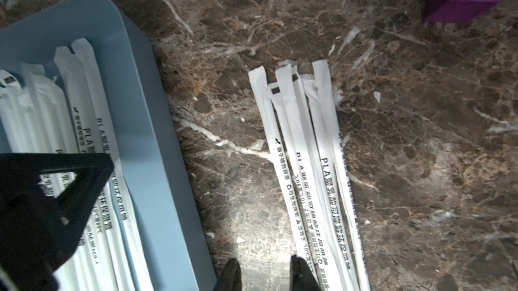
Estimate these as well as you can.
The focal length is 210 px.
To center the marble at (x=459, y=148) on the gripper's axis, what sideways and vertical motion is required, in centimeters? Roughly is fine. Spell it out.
Fifteen centimetres right, one centimetre up

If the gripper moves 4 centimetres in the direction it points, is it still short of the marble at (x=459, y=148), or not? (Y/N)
Y

